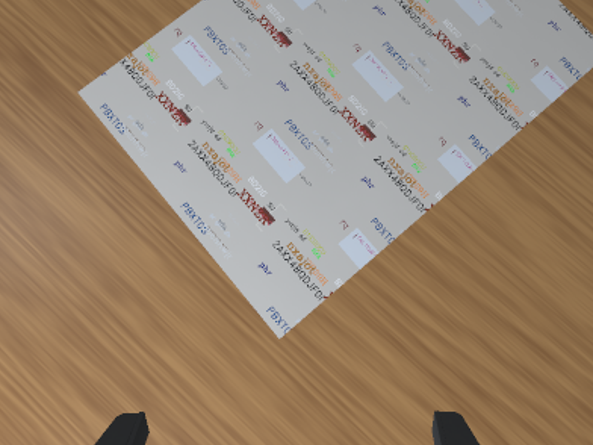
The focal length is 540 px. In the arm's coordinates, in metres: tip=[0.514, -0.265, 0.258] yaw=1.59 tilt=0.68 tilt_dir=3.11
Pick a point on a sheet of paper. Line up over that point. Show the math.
Sheet of paper: at (342, 87)
Going straight down, the gripper lands at: (303, 343)
Error right in the image ≈ 0.027 m
Error up in the image ≈ 0.168 m
Image right, in the arm's axes = (cos(yaw), sin(yaw)) = (cos(1.59), sin(1.59)) = (-0.019, 1.000)
Image up, in the arm's axes = (-sin(yaw), cos(yaw)) = (-1.000, -0.019)
Move = error right × image right + error up × image up = 0.027 × (-0.019, 1.000) + 0.168 × (-1.000, -0.019) = (-0.169, 0.024) m
Target = tip + move = (0.514, -0.265) + (-0.169, 0.024) = (0.345, -0.241) m
Length of the move = √((-0.169)² + 0.024²) = 0.171 m
Already lined up (within 0.02 m)? 0.171 ≥ 0.02, so no
